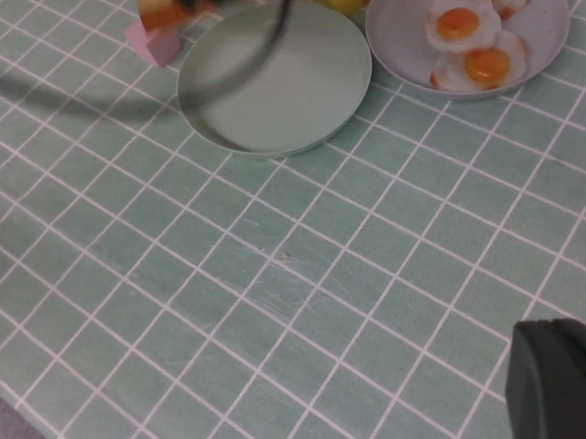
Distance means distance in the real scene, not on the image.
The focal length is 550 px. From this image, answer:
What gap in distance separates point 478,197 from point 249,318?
0.216 m

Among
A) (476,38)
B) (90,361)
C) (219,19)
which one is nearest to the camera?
(90,361)

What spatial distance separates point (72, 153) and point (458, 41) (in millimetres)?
392

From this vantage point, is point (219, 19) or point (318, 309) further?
point (219, 19)

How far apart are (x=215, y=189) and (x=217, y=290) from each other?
0.101 meters

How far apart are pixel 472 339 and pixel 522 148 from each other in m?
0.179

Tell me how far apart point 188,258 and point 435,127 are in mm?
251

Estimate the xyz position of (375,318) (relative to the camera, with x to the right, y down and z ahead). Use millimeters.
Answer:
(64, 77, 426)

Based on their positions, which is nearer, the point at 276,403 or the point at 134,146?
the point at 276,403

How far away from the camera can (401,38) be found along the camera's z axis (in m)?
0.555

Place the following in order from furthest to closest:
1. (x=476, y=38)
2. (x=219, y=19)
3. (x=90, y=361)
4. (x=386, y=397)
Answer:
(x=219, y=19), (x=476, y=38), (x=90, y=361), (x=386, y=397)

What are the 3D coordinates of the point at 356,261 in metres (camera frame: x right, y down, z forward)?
(0.053, 0.035, 0.453)

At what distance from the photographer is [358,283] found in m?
0.443

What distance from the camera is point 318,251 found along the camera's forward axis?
0.464 metres

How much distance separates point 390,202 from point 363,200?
0.077ft

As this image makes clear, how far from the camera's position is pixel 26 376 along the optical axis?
18.15 inches

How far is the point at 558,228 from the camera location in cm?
43.2

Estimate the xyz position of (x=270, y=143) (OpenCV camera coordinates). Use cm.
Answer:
(-2.1, -7.1, 52.4)

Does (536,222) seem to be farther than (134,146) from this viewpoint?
No

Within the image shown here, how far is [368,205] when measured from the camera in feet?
1.561

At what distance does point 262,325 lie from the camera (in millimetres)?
442

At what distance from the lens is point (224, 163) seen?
52.8cm

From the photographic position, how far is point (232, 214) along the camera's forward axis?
0.498 m
